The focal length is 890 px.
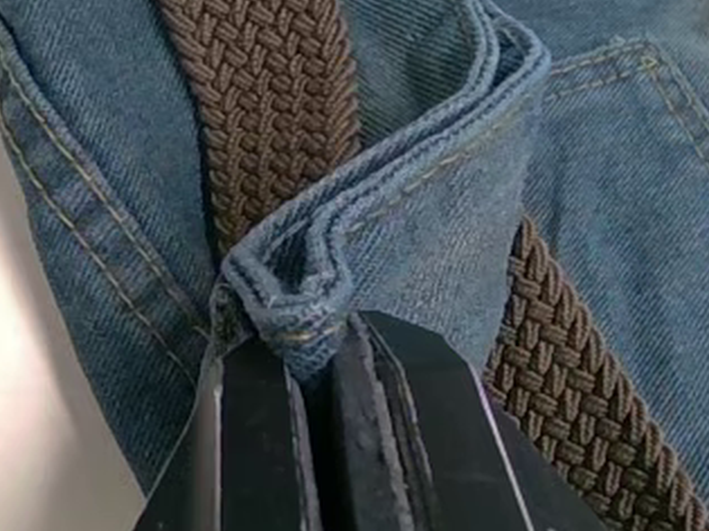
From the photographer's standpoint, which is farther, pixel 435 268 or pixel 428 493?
pixel 435 268

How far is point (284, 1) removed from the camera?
13.0 centimetres

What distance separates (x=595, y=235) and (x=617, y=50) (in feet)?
0.130

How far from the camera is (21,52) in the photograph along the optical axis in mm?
124

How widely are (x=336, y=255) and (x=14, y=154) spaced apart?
0.065m

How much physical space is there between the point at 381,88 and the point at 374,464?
0.245 feet

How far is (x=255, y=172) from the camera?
12.2 cm

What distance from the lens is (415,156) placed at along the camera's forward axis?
100 millimetres

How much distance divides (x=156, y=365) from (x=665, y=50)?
11.5cm

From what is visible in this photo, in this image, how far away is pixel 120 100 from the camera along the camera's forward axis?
0.124 meters

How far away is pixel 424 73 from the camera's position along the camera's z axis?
12.7 centimetres

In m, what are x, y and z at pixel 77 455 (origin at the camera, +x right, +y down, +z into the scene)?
(-0.041, 0.028, 0.124)

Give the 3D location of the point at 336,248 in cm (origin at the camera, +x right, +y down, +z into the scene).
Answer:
(-0.2, -0.1, 8.4)

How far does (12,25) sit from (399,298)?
71mm

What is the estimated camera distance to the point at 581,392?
0.119 metres

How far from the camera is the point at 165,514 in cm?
6.3

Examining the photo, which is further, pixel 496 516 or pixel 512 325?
pixel 512 325

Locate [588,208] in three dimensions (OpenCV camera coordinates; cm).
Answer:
(3.9, -1.0, 15.4)

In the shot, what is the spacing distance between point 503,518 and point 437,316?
4.7 cm

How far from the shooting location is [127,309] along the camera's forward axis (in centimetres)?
11.8

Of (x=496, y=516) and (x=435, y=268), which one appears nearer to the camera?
(x=496, y=516)
